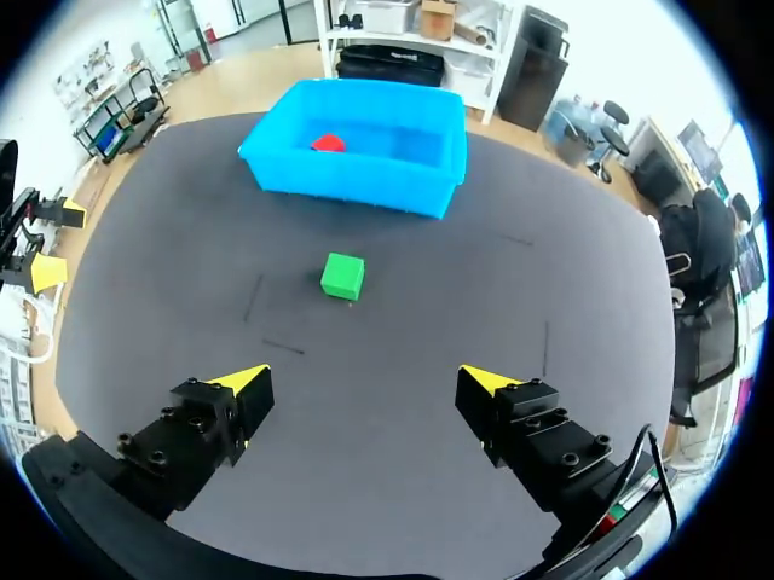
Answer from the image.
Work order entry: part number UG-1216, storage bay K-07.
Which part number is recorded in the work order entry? UG-1216
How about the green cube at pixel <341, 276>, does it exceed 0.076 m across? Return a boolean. False
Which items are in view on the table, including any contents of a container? A green cube and a blue bin holding a red object are in view on the table.
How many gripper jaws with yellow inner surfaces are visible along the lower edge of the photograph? Two jaws
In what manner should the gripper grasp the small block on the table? By two opposite side faces
